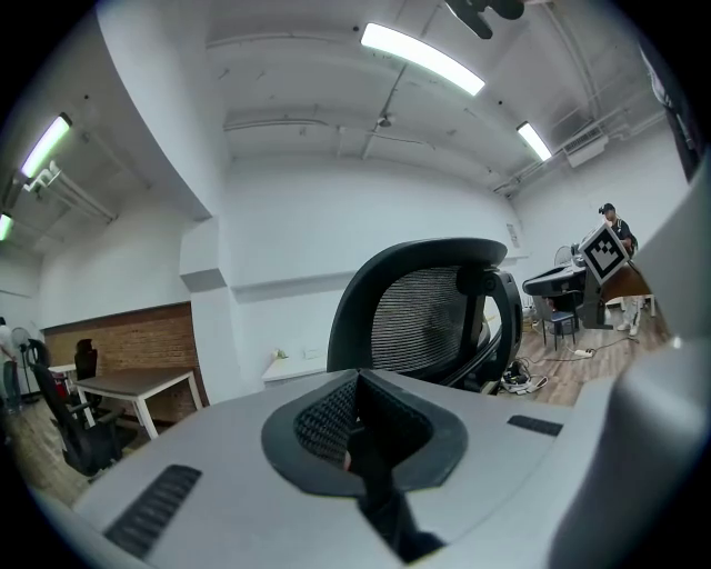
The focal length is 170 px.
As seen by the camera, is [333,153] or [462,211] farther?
[462,211]

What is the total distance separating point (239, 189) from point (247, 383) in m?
2.058

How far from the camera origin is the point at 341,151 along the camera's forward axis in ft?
6.210

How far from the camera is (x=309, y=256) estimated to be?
1.618 metres

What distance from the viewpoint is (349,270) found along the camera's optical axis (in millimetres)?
1705

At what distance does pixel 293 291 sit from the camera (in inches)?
65.48

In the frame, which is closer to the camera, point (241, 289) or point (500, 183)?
point (241, 289)

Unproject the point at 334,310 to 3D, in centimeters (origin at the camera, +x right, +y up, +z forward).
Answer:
(-23.3, -26.8, 175.0)

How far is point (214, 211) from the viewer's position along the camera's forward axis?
1.244m

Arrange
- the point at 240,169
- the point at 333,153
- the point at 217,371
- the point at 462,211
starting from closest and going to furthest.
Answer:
the point at 217,371
the point at 240,169
the point at 333,153
the point at 462,211

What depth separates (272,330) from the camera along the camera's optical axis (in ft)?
5.043

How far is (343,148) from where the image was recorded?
1847 millimetres

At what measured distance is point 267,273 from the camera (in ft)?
4.847

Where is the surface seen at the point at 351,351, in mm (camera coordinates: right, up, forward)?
(-6, -72, 175)

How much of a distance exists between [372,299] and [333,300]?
5.343 ft

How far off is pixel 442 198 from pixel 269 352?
3156mm

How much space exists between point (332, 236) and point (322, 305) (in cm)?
73.5

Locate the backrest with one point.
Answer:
(438, 310)
